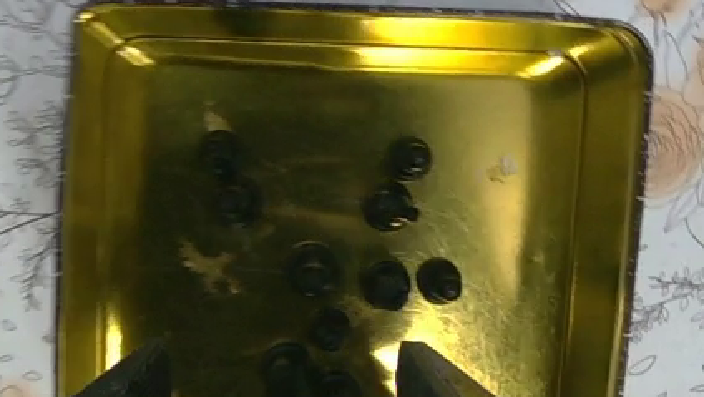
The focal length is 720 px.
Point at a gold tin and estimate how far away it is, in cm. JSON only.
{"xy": [518, 88], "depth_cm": 25.1}
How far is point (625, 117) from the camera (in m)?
0.216
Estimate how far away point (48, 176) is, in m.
0.263
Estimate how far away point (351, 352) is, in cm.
26.3
